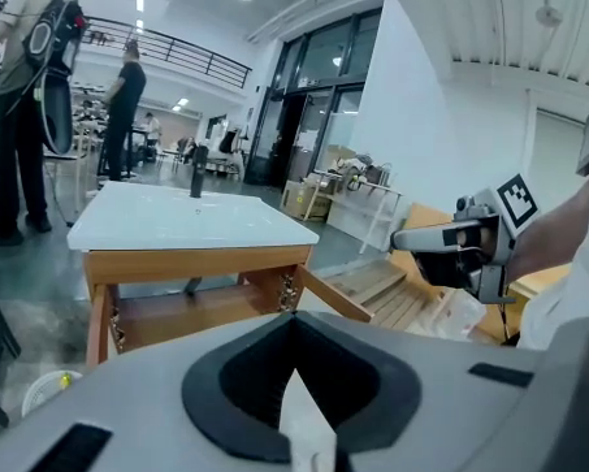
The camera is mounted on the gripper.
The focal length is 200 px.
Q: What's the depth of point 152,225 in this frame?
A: The depth is 36.2 centimeters.
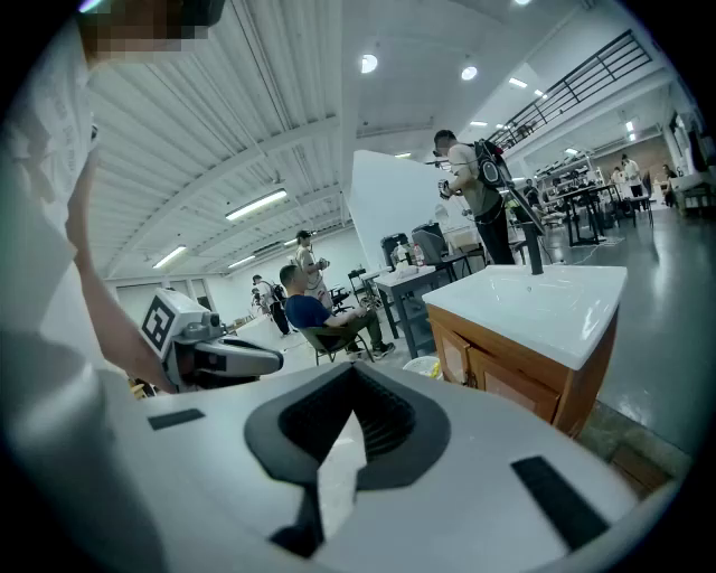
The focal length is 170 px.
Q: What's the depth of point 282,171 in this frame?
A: The depth is 235.8 centimeters.
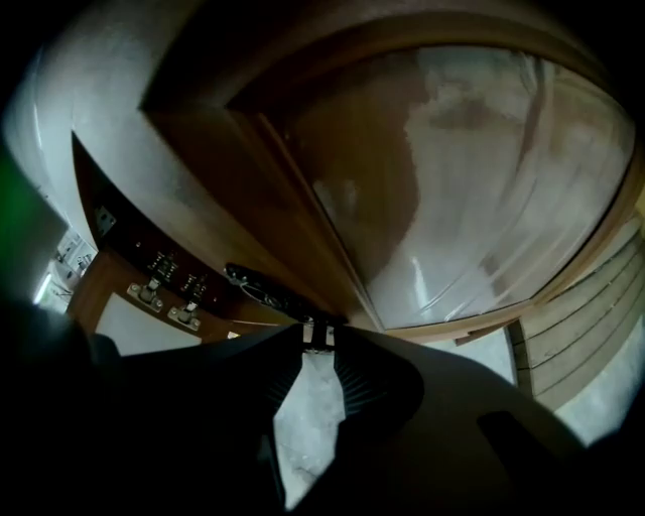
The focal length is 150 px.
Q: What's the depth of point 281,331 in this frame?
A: The depth is 8.2 centimeters.
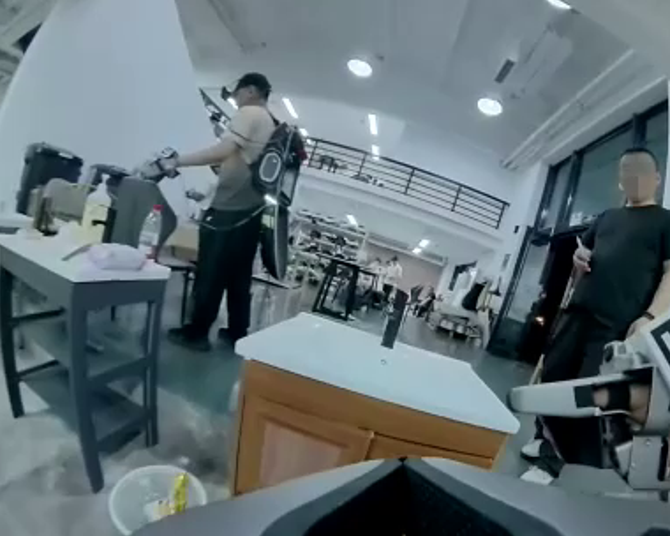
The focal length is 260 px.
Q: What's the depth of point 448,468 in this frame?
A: The depth is 7.3 centimeters.
